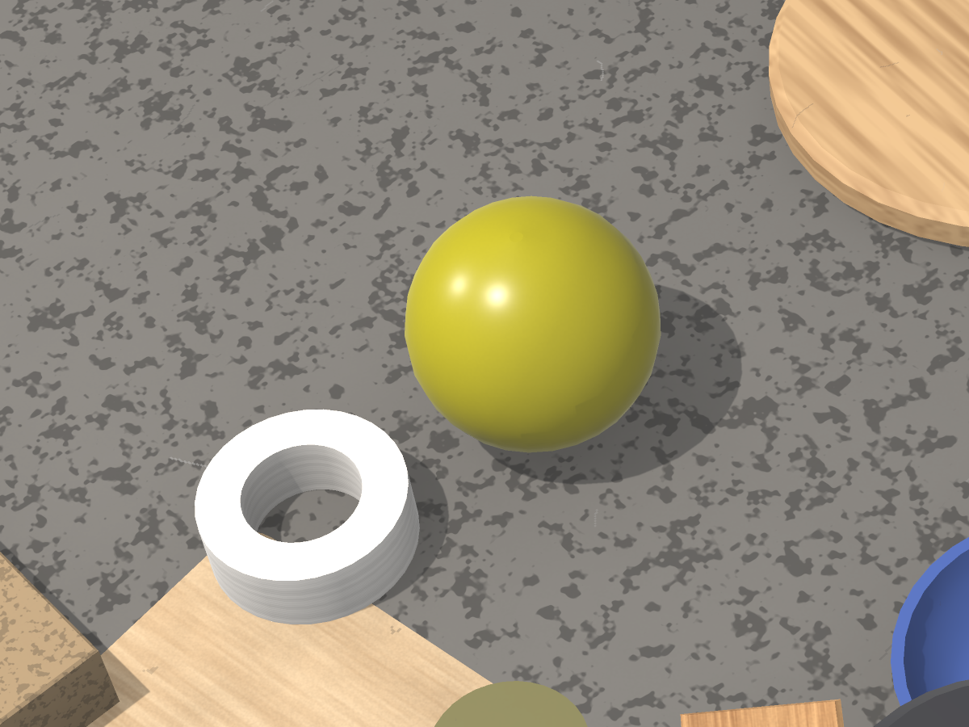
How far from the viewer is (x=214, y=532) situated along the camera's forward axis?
72.1cm

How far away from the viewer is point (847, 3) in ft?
2.71

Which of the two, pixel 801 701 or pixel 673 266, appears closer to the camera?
pixel 801 701

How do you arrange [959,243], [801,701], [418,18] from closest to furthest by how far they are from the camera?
[801,701]
[959,243]
[418,18]

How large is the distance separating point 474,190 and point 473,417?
0.387 feet

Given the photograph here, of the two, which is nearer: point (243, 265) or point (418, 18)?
point (243, 265)

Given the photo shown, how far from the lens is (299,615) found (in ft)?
2.36

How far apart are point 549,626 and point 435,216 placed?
0.15 metres

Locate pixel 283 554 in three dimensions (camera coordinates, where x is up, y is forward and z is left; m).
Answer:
(-0.048, 0.714, 0.051)

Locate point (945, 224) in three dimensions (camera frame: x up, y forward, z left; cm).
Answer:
(3.8, 76.8, -12.6)

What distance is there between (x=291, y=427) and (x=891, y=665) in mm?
174

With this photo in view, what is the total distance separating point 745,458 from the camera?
0.74 m

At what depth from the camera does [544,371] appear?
70.3cm

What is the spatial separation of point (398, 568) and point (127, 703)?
77mm

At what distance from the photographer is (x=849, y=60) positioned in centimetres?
81.0

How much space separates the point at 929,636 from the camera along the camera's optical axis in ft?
2.23

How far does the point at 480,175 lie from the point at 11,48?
167 millimetres

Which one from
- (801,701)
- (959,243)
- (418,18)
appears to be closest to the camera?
(801,701)

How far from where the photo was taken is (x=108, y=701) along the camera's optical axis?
0.71 meters

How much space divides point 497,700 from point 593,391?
20.2 centimetres

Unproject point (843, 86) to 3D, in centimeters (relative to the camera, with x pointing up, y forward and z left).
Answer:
(7.9, 80.3, -10.2)

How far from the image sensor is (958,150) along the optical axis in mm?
781
